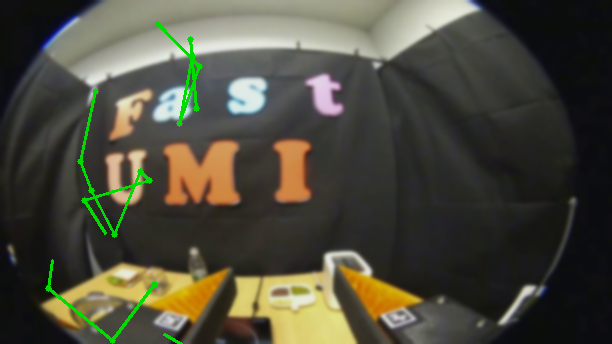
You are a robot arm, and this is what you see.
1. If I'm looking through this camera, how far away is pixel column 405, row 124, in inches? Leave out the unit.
38.0
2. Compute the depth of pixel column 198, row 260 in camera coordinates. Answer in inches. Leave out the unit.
21.2
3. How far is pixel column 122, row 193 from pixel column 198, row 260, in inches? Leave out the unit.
23.9
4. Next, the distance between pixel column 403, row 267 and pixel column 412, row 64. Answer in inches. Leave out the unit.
50.6
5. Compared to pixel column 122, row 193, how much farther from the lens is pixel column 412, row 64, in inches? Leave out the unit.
8.6
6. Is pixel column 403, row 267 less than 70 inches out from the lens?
yes
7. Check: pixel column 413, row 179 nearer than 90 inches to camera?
yes
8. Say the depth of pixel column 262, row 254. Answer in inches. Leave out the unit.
31.8
